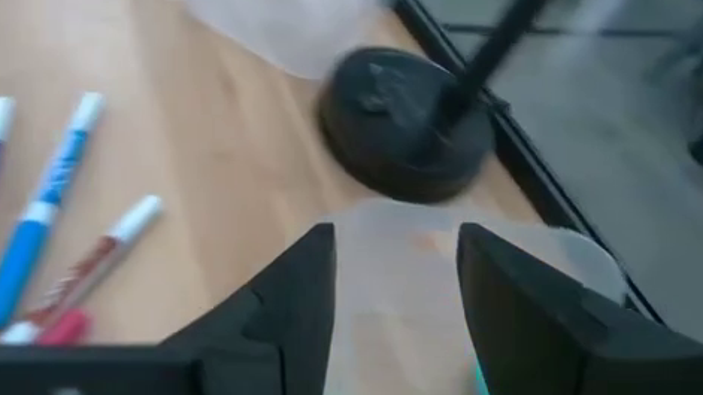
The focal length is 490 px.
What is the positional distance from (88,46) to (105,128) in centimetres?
7.0

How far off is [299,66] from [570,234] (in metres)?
0.214

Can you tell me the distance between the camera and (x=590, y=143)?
200.7 centimetres

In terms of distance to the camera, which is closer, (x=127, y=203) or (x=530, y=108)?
(x=127, y=203)

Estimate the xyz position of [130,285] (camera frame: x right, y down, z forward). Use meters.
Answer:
(-0.103, 0.041, 0.225)

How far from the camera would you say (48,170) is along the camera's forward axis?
0.241m

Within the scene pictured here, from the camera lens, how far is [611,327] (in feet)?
0.208

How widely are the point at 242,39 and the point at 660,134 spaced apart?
248.9 centimetres

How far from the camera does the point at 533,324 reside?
71 mm

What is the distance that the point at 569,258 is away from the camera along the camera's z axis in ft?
0.754

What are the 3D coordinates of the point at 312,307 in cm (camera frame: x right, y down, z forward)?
(-0.7, 1.8, 8.2)

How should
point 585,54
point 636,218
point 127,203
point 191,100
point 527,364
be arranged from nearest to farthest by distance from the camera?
point 527,364 < point 127,203 < point 191,100 < point 636,218 < point 585,54

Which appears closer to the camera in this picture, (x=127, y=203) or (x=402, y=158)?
(x=127, y=203)

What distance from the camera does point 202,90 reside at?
31.1cm

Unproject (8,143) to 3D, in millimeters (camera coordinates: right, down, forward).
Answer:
(-175, -27, 241)

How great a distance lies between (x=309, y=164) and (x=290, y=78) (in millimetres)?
79

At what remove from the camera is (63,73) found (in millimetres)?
278

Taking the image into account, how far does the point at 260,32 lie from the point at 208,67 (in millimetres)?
46

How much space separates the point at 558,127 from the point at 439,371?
196.6 centimetres

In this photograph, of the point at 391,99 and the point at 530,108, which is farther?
the point at 530,108

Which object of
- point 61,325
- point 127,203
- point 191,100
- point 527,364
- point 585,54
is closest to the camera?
point 527,364

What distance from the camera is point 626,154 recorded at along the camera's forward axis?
2055 mm

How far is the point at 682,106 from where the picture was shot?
8.445ft
